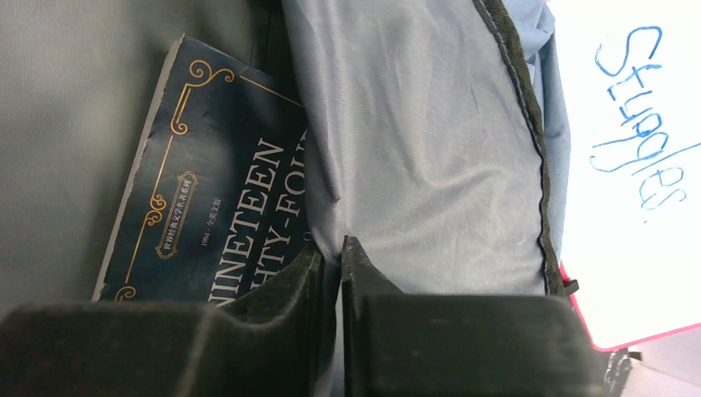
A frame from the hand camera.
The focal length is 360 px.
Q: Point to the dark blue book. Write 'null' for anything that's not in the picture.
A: (215,198)
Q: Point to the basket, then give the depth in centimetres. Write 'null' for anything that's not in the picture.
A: null
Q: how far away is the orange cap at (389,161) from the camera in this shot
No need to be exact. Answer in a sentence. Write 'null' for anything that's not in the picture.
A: null
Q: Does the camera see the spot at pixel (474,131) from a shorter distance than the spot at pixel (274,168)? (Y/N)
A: N
